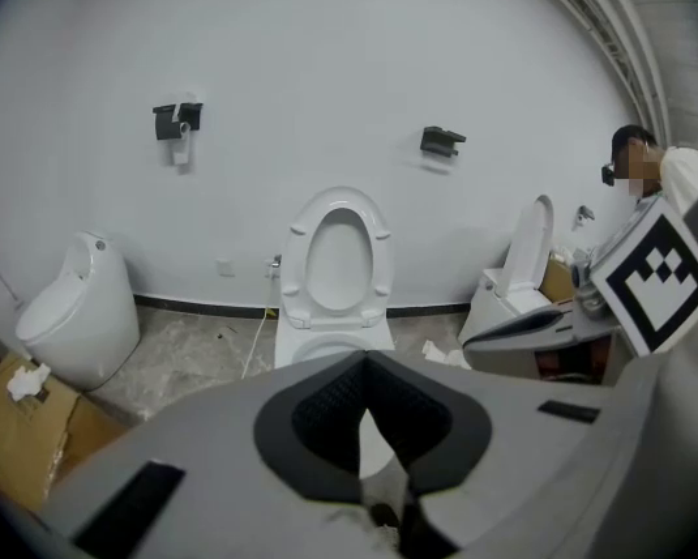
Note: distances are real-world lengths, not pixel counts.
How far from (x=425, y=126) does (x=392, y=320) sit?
3.636ft

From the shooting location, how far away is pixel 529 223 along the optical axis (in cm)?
66.9

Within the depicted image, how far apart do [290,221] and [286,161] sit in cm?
26.0

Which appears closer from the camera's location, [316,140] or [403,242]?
[316,140]

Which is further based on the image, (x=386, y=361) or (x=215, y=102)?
(x=215, y=102)

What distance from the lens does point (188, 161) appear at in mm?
610

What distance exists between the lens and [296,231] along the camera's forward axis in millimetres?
532

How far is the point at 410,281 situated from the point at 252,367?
963mm

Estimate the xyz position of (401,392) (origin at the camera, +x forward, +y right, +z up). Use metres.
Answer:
(0.079, 0.022, -0.050)

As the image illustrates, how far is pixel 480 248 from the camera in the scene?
1.066 meters

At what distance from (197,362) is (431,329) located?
134.2cm

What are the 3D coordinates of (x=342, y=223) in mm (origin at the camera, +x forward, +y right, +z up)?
(587, -21, 171)

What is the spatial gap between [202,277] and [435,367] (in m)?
1.196

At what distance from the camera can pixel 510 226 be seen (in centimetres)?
99.9

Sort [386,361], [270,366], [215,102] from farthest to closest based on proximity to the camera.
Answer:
1. [270,366]
2. [215,102]
3. [386,361]

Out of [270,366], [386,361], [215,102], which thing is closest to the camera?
[386,361]

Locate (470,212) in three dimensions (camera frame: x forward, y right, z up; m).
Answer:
(0.916, 0.661, 0.354)

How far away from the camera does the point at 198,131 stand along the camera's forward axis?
21.62 inches

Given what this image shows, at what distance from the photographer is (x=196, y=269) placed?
908mm

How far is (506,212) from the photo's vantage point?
36.91 inches

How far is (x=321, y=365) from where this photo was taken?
3.69 inches

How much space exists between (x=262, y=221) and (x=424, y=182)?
0.767m

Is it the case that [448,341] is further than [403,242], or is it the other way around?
[448,341]
